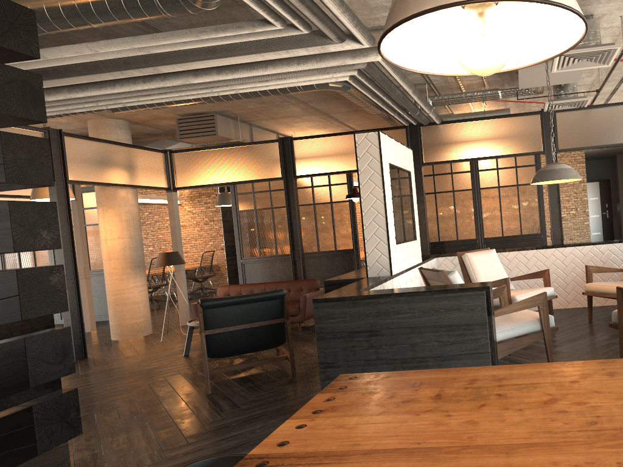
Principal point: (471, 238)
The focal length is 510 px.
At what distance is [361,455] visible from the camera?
1.05 metres

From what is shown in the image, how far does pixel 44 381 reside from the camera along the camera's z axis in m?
2.94

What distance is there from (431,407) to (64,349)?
2991 mm

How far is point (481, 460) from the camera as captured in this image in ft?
3.22

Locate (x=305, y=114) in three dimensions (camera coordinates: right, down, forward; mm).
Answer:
(-2561, -1915, 7774)

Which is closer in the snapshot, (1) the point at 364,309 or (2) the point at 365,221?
(1) the point at 364,309

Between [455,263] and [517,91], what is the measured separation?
2392 mm

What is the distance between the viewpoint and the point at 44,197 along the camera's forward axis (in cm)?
613

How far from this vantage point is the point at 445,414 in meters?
1.23

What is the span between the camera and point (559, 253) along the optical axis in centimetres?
659

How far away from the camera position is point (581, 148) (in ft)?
23.6

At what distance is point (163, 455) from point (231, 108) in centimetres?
532

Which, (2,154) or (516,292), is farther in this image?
(516,292)

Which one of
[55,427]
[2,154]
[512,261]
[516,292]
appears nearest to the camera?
[2,154]

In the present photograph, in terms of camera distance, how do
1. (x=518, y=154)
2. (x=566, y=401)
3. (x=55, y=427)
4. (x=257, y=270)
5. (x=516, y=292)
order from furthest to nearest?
(x=257, y=270)
(x=518, y=154)
(x=516, y=292)
(x=55, y=427)
(x=566, y=401)

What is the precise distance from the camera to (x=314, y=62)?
4377 mm

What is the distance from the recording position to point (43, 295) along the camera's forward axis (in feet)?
9.76

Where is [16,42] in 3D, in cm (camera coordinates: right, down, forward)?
(-264, -113, 293)

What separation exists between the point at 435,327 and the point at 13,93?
9.18 feet

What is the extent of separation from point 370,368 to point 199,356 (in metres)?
3.37

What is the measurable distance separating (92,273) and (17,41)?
780 centimetres

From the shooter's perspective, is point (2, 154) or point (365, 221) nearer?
point (2, 154)

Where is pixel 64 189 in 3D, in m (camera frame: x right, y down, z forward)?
(-4.87, -0.59, 6.04)
